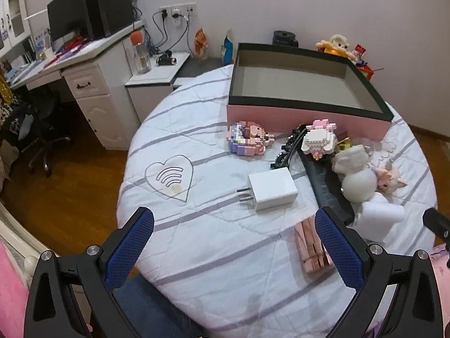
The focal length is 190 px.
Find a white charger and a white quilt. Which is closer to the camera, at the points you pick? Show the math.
White charger: at (273, 187), depth ≈ 21.1 cm
White quilt: at (224, 261), depth ≈ 17.4 cm
Comparison: 17.4 < 21.1
Answer: white quilt
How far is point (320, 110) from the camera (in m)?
0.26
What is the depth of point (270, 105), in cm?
26.1
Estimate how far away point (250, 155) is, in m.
0.26
